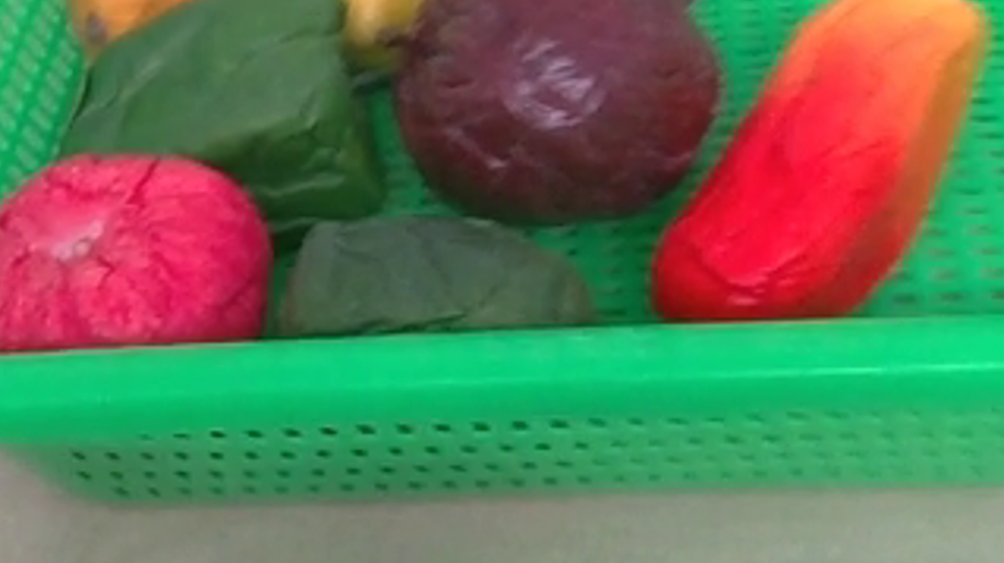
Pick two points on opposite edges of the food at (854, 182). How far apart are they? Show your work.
Real span ≈ 4.7 cm
Opposite edges: (750, 114), (916, 223)
Span in pixels = √((916 - 750)² + (223 - 114)²) = 199 px
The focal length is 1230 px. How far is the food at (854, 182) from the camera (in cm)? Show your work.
Distance from the camera = focal length · real span / span in pixels = 1230 · 4.7 / 199 = 29.1 cm
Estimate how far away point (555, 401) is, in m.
0.195
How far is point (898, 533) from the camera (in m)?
0.265
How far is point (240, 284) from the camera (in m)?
0.261
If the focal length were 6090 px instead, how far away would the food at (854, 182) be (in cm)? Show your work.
Distance from the camera = focal length · real span / span in pixels = 6090 · 4.7 / 199 = 143.8 cm
